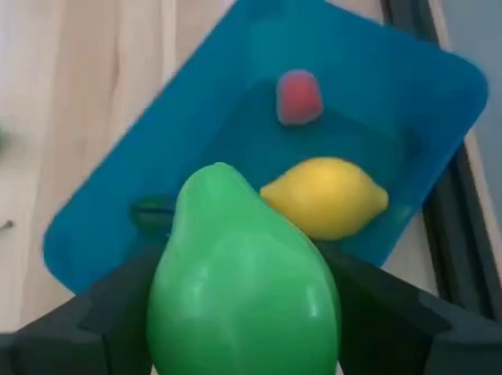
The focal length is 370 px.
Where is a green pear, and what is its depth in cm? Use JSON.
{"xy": [241, 297], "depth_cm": 7.1}
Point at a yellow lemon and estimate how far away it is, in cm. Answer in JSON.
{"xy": [324, 196], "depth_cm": 18.6}
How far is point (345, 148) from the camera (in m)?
0.228
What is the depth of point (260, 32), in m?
0.208
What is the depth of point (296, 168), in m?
0.200
